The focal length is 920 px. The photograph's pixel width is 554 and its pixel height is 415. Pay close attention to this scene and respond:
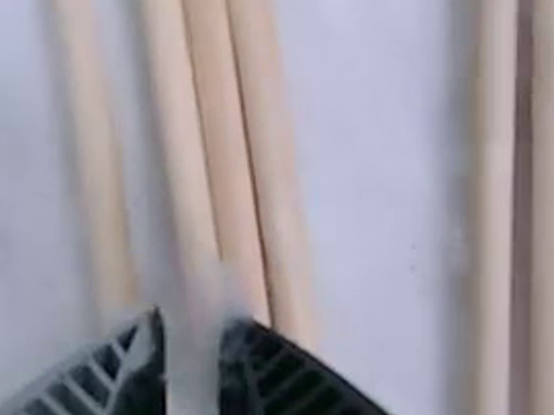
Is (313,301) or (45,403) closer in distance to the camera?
(45,403)

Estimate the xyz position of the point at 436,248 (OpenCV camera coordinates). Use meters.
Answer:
(0.023, 0.006, 0.133)

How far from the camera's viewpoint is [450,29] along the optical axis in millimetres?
126

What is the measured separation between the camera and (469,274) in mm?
133

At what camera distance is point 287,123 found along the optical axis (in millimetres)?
129

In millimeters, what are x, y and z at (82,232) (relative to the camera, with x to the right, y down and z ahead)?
(-28, 4, 132)

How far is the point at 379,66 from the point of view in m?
0.127

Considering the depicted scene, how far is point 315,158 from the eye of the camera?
0.130 m

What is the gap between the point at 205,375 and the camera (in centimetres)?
13.7

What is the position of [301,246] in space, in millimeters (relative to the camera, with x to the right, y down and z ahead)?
(3, 6, 132)

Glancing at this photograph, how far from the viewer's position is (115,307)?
0.134 m

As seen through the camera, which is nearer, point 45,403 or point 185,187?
point 45,403

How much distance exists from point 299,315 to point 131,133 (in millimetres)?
36

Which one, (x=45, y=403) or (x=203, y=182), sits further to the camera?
(x=203, y=182)

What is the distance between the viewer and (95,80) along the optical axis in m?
0.127

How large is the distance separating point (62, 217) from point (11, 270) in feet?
0.037

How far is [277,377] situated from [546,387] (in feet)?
0.139

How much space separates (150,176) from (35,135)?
1.7 cm

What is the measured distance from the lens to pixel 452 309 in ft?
0.441

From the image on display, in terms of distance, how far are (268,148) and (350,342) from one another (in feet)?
0.102
